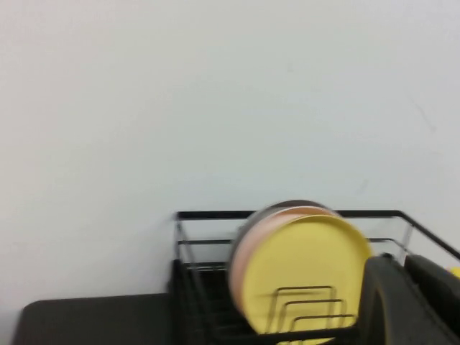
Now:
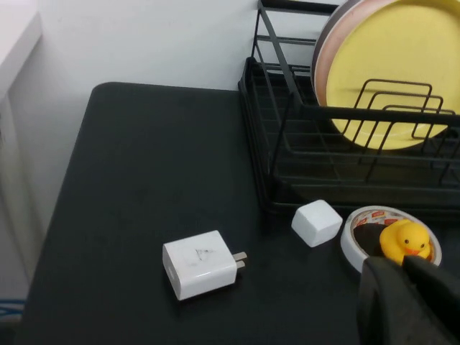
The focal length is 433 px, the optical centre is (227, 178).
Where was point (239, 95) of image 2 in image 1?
[169, 298]
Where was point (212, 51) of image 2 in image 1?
[138, 260]
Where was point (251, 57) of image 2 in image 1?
[177, 260]
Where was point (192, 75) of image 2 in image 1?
[120, 282]
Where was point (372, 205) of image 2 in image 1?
out of view
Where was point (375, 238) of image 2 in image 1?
out of view
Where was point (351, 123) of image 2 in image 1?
[269, 328]
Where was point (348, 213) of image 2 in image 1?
out of view
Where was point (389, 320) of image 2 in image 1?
on the gripper
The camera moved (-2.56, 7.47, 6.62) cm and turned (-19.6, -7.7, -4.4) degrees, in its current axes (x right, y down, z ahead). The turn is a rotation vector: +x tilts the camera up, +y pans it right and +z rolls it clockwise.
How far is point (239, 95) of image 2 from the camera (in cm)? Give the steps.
Same point in image 1: (169, 298)
Lens distortion: small
Corrected for the turn = (169, 298) rotated by (19.6, 7.7, 4.4) degrees = (226, 144)
Parallax in y = 144 − 95 = 49 px
Pixels from centre = 144 − 178 = -34 px
Depth = (focal length × move down − pixels from centre × move ahead) ÷ parallax = (433 × 7.47 − (-34) × 6.62) ÷ 49 = (3234.51 − (-225.08)) ÷ 49 = 3459.59 ÷ 49 = 70.6 cm
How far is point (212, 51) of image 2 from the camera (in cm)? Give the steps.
Same point in image 1: (138, 260)
Lens distortion: small
Corrected for the turn = (138, 260) rotated by (19.6, 7.7, 4.4) degrees = (198, 105)
Parallax in y = 105 − 51 = 54 px
Pixels from centre = 105 − 178 = -73 px
Depth = (focal length × move down − pixels from centre × move ahead) ÷ parallax = (433 × 7.47 − (-73) × 6.62) ÷ 54 = (3234.51 − (-483.26)) ÷ 54 = 3717.77 ÷ 54 = 68.8 cm
